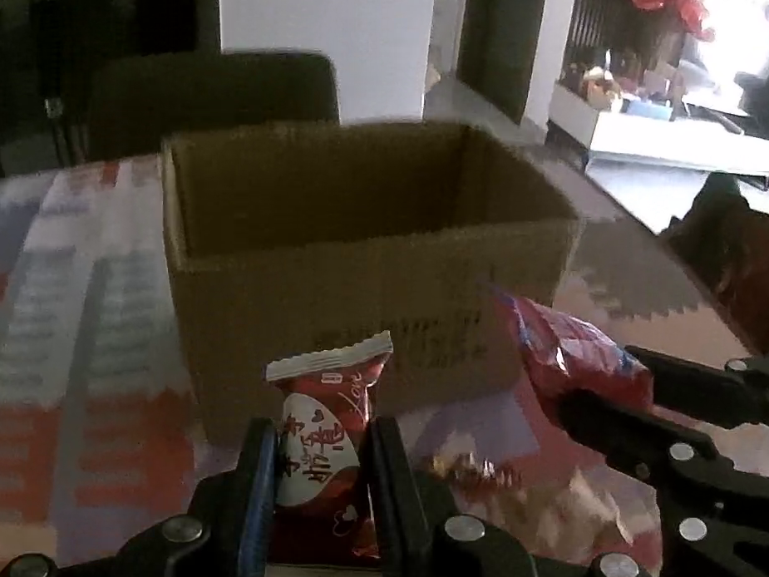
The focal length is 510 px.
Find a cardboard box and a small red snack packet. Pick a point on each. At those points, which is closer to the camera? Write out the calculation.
Cardboard box: at (325, 273), depth: about 24.2 cm
Small red snack packet: at (320, 525), depth: about 10.2 cm
Comparison: 10.2 < 24.2
Closer: small red snack packet
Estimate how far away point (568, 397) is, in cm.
14.1
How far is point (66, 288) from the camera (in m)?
0.436
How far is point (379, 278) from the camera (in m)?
0.251
